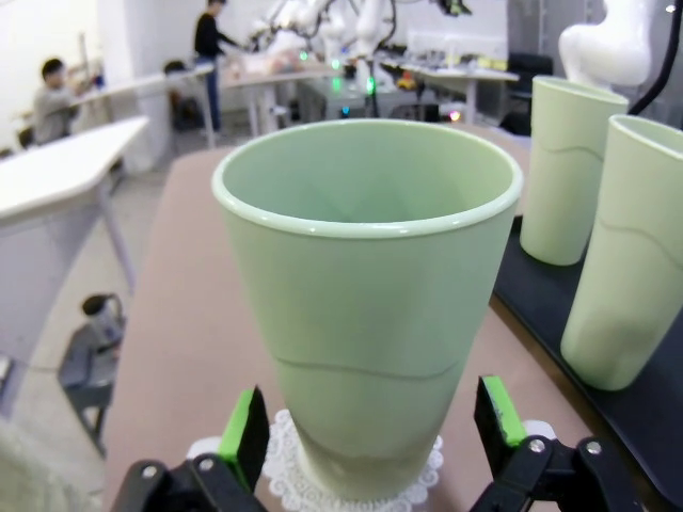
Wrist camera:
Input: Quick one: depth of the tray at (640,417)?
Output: roughly 183 mm
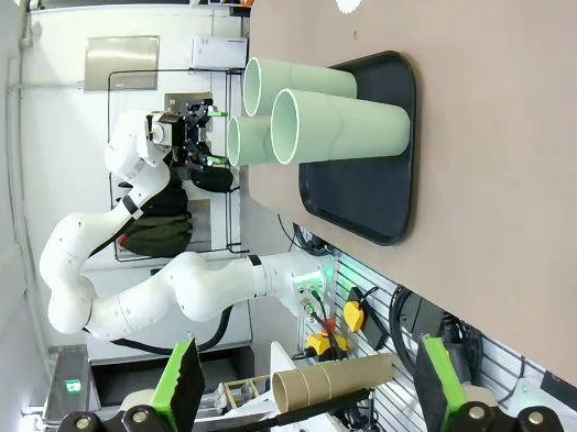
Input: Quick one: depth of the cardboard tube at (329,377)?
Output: roughly 727 mm
